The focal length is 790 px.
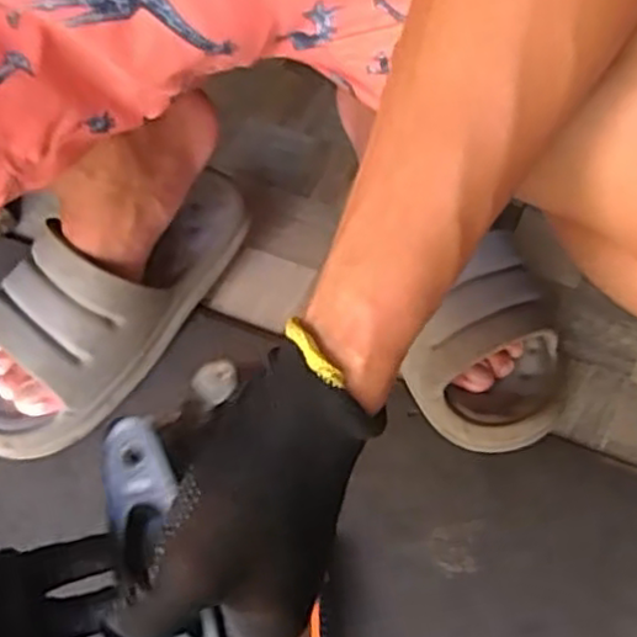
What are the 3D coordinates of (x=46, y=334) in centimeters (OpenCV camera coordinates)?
(-18.5, 1.7, 59.3)

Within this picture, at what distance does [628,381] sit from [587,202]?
321 mm

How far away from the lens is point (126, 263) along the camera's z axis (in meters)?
0.602

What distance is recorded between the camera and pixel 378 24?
1.341 ft

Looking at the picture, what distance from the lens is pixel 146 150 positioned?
1.879 ft

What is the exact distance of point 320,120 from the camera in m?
0.777

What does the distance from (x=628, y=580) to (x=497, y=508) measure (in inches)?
4.14

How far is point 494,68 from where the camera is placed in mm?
276

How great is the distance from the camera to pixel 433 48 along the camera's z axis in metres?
0.287

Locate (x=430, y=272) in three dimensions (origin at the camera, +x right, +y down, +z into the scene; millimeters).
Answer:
(41, -15, 284)

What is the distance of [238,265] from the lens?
2.276 feet

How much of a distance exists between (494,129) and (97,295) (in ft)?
1.220

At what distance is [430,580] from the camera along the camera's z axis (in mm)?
527

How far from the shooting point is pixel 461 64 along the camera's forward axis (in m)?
0.280

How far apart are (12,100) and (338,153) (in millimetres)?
362

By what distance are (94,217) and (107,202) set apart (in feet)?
0.046

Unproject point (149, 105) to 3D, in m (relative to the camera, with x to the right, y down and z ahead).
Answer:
(-0.092, -0.117, 0.508)

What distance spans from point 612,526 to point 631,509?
21 millimetres
